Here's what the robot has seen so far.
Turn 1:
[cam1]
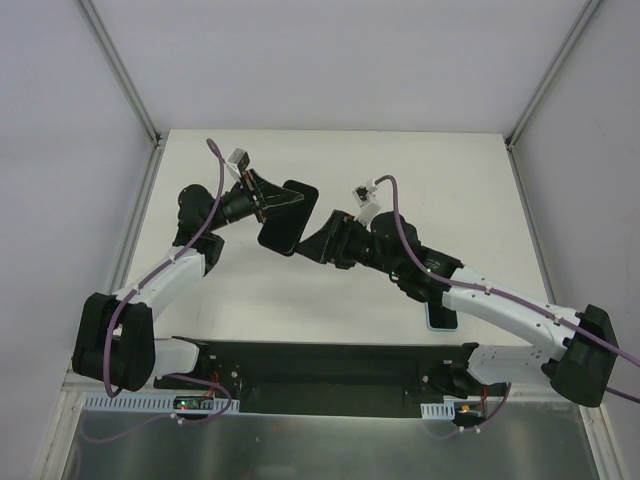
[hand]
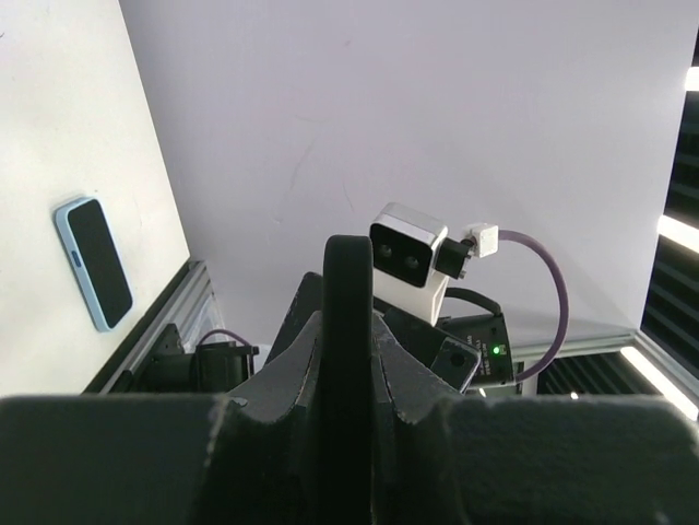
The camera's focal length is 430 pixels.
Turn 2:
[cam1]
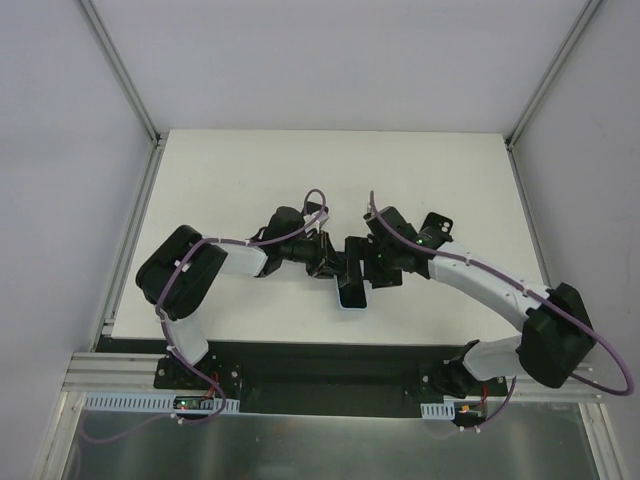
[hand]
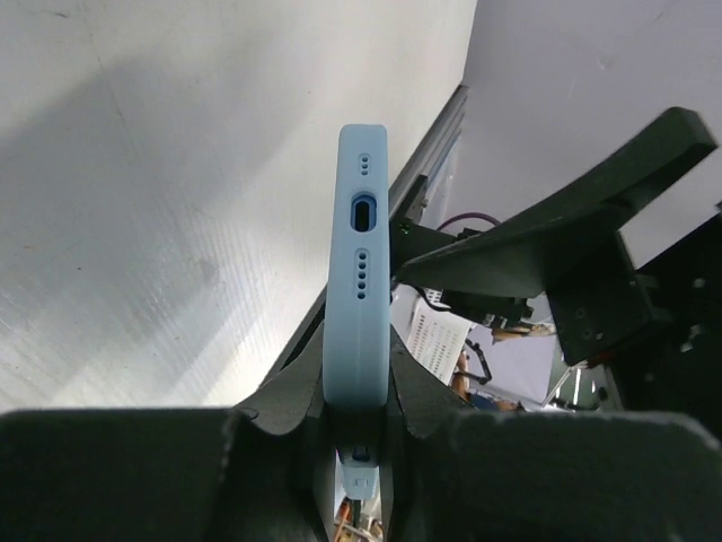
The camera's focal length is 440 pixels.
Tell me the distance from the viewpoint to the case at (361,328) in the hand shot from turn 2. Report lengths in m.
0.088
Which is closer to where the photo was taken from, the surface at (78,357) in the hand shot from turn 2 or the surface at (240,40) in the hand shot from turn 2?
surface at (78,357) in the hand shot from turn 2
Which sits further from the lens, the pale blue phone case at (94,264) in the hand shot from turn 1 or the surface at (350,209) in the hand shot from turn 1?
surface at (350,209) in the hand shot from turn 1
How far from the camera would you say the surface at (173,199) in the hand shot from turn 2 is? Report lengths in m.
0.157
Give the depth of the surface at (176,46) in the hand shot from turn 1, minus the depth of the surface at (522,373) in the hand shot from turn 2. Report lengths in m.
-3.317
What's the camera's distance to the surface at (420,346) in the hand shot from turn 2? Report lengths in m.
0.914
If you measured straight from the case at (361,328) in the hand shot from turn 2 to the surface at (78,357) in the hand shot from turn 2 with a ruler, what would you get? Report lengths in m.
0.105
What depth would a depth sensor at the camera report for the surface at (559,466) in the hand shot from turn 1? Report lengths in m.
0.031
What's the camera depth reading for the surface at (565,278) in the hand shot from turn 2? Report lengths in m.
0.204
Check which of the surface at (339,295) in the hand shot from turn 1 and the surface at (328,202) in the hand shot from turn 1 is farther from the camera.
surface at (328,202) in the hand shot from turn 1
